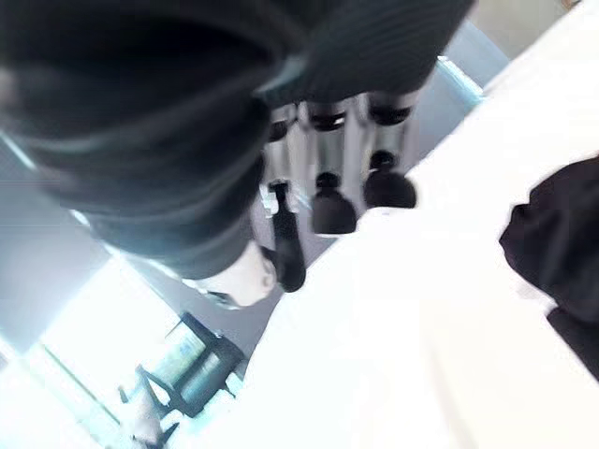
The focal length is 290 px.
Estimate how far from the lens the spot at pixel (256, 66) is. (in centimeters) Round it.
6 centimeters.
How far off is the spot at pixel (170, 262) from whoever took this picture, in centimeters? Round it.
The camera is 8 centimeters from the spot at pixel (170, 262).
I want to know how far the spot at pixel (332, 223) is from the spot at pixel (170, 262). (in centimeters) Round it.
Around 8 centimeters, point to point.
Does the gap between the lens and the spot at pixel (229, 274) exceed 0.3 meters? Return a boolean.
False
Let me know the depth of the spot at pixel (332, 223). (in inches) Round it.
Estimated at 6 inches.
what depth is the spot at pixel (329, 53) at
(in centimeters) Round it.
Roughly 7 centimeters from the viewpoint.
